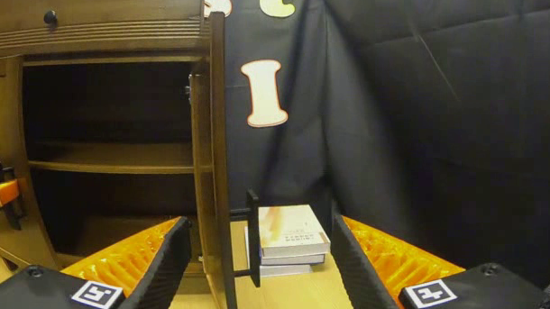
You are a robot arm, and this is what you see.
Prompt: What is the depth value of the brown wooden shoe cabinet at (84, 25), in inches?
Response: ~14.8 in

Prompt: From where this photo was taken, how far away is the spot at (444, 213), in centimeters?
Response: ~67.0 cm

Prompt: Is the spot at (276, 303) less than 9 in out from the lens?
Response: No

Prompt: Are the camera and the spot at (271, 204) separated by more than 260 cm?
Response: No

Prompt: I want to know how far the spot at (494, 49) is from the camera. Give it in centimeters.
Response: ~43.6 cm

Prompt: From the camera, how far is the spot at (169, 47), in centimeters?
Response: ~42.4 cm

